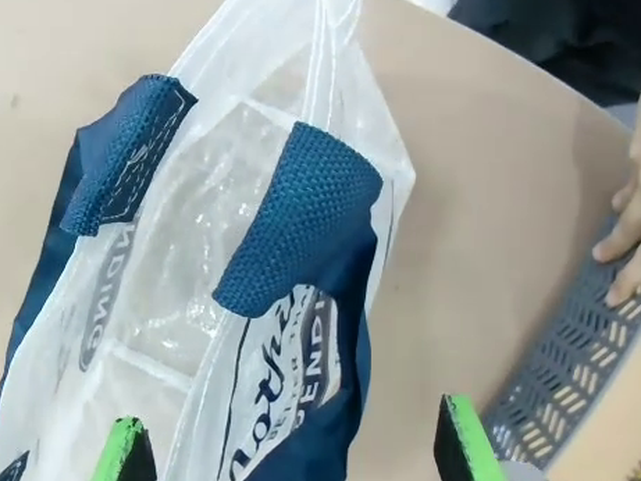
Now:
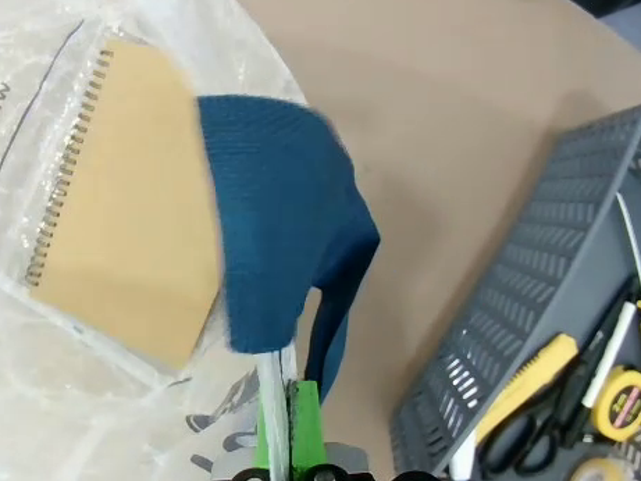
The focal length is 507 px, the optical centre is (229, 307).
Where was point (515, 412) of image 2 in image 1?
out of view
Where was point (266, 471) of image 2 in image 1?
on the gripper
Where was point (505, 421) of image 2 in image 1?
out of view
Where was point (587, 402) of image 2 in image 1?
out of view
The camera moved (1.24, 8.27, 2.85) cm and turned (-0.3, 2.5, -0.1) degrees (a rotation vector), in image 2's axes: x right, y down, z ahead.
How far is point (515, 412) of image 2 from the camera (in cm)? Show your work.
Match in image 1: out of view, so can't triangulate
Estimated depth ~ 31.1 cm
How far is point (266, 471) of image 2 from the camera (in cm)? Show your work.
Match in image 1: it moves with the camera, so can't triangulate
Estimated depth ~ 10.9 cm
